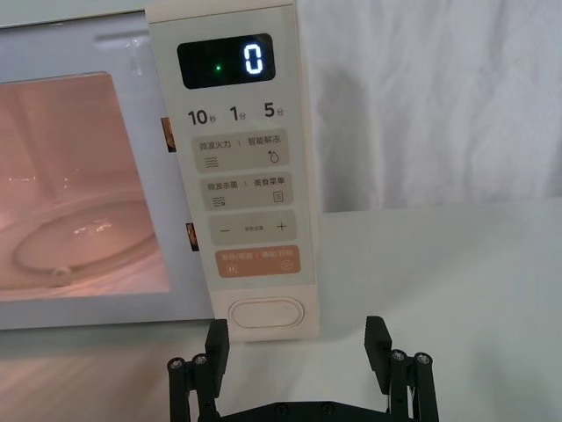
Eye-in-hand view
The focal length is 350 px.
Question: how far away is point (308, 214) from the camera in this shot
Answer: 22.8 centimetres

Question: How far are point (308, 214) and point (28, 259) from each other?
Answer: 32.3 centimetres

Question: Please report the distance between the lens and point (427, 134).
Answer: 53.7 centimetres

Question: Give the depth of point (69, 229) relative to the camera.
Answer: 42.4 centimetres

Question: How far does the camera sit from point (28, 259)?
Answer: 36.6 centimetres

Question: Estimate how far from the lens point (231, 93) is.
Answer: 19.8 centimetres

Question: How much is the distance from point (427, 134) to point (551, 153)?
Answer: 19.8 centimetres

